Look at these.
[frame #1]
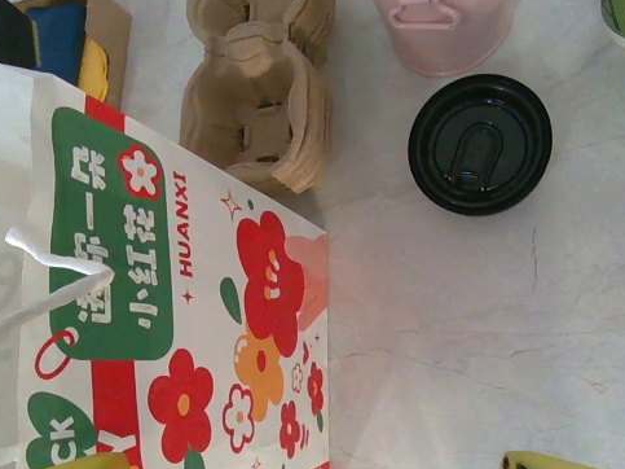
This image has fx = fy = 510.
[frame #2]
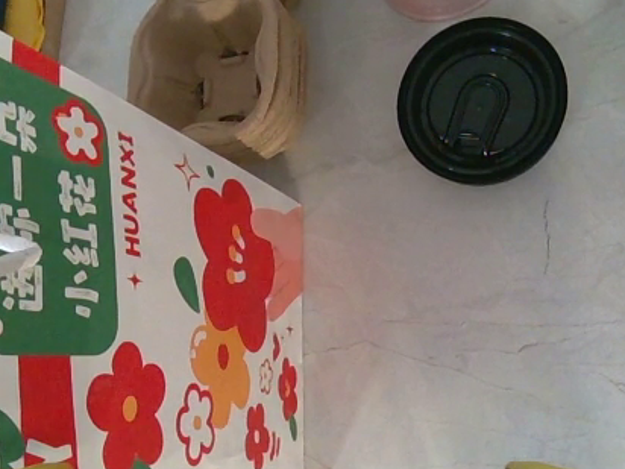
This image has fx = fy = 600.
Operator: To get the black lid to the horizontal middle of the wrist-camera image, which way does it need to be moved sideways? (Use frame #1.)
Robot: left
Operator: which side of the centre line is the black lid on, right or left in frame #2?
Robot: right
